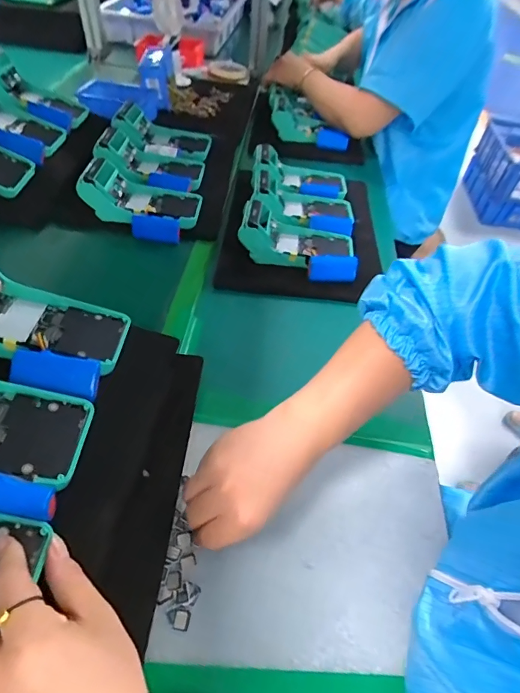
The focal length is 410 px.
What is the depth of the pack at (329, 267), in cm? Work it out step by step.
Edge pixels: (307, 268), (357, 269)
Physical size ≈ 7.1 cm
Apparent size = √((357 − 307)² + (269 − 268)²) = 50 px
Depth = focal length × physical size / apparent size = 410 × 7.1 / 50 = 58.2 cm
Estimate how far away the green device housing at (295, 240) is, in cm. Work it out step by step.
Edge pixels: (244, 207), (353, 255)
Physical size ≈ 17.9 cm
Apparent size = √((353 − 244)² + (255 − 207)²) = 119 px
Depth = focal length × physical size / apparent size = 410 × 17.9 / 119 = 61.7 cm
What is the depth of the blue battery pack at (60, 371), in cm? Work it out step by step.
Edge pixels: (11, 361), (99, 382)
Physical size ≈ 7.6 cm
Apparent size = √((99 − 11)² + (382 − 361)²) = 90 px
Depth = focal length × physical size / apparent size = 410 × 7.6 / 90 = 34.6 cm
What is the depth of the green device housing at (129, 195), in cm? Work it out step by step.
Edge pixels: (77, 179), (196, 223)
Physical size ≈ 19.1 cm
Apparent size = √((196 − 77)² + (223 − 179)²) = 127 px
Depth = focal length × physical size / apparent size = 410 × 19.1 / 127 = 61.7 cm
